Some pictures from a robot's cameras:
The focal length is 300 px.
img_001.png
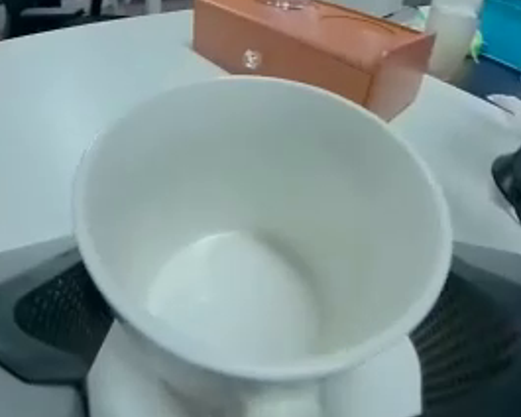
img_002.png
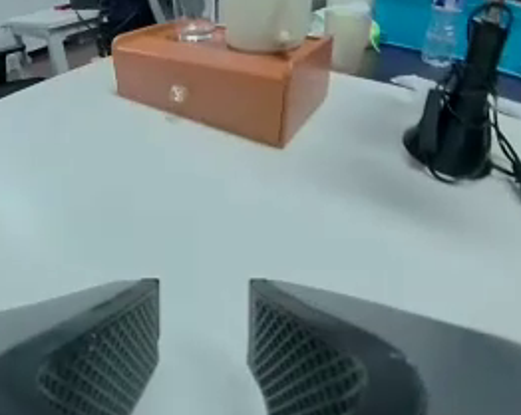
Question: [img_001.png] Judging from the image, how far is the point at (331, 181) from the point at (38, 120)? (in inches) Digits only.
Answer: 9.7

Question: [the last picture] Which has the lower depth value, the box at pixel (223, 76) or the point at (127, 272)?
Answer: point at (127, 272)

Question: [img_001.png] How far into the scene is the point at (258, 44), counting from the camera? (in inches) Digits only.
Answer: 9.7

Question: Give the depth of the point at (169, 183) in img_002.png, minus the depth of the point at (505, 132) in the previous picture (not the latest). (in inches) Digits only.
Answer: -1.6

